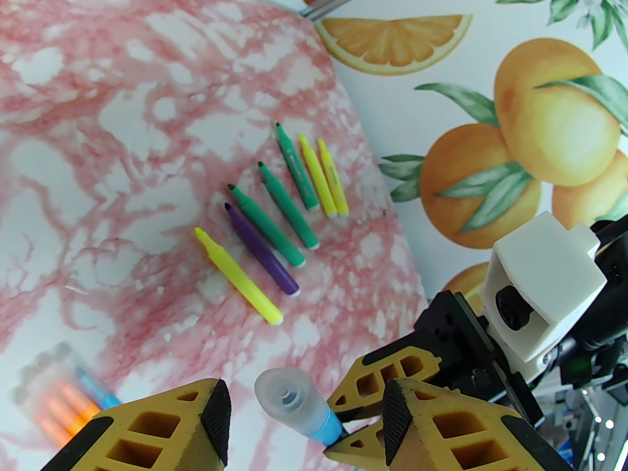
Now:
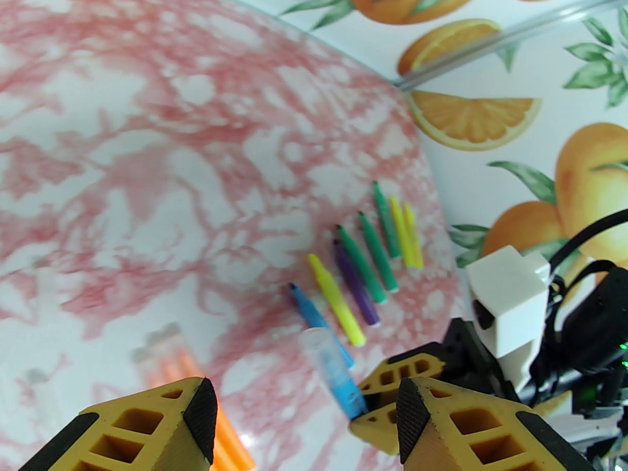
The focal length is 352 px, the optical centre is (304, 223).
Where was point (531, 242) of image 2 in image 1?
[474, 169]
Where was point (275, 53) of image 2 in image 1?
[144, 2]
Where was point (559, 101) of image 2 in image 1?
[492, 17]
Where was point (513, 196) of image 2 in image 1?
[447, 119]
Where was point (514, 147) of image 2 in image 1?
[444, 66]
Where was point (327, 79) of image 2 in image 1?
[212, 19]
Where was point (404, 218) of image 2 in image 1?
[319, 159]
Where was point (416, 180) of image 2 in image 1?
[332, 114]
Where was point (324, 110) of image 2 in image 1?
[207, 52]
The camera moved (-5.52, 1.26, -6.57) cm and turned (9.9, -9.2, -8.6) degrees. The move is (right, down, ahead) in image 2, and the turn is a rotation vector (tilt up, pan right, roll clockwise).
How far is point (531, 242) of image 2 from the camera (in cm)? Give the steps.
In image 1: (474, 169)
Lens distortion: too large to triangulate
Estimated depth ~ 65.5 cm
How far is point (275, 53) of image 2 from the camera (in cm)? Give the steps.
In image 1: (144, 2)
Lens distortion: too large to triangulate
Estimated depth ~ 43.1 cm
